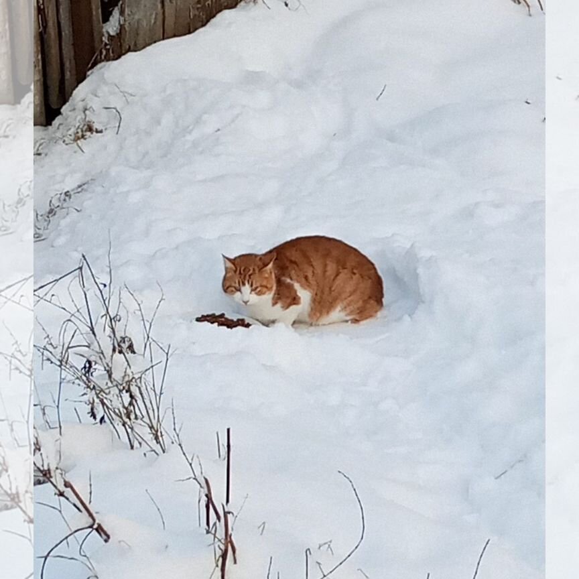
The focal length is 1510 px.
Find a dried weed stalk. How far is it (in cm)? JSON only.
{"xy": [108, 356], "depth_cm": 323.3}
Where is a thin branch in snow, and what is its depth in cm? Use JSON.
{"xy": [157, 508], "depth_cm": 312.9}
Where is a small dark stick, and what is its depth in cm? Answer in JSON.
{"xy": [228, 466], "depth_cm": 315.6}
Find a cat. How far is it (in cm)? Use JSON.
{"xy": [305, 283], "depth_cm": 355.6}
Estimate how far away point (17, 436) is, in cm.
318.2
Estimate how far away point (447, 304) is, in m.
3.339
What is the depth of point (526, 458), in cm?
315.4
